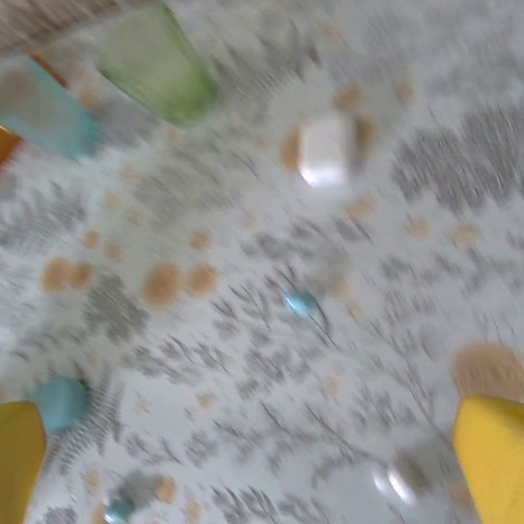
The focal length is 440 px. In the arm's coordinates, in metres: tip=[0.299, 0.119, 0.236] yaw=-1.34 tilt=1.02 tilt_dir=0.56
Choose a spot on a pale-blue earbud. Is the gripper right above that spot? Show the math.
Pale-blue earbud: pixel (300, 305)
Spot straight below the gripper: (412, 463)
Offset right in the picture ≈ -0.054 m
Offset up in the picture ≈ 0.103 m
Picture right, in the arm's axes = (cos(yaw), sin(yaw)) = (cos(-1.34), sin(-1.34)) = (0.229, -0.973)
Picture up, in the arm's axes = (-sin(yaw), cos(yaw)) = (0.973, 0.229)
Move = offset right * picture right + offset up * picture up = -0.054 * (0.229, -0.973) + 0.103 * (0.973, 0.229) = (0.088, 0.076) m
New position = tip + move = (0.299, 0.119) + (0.088, 0.076) = (0.387, 0.195) m
Length of the move = sqrt(0.088^2 + 0.076^2) = 0.116 m
Lined up (within 0.02 m)? 0.116 >= 0.02, so no
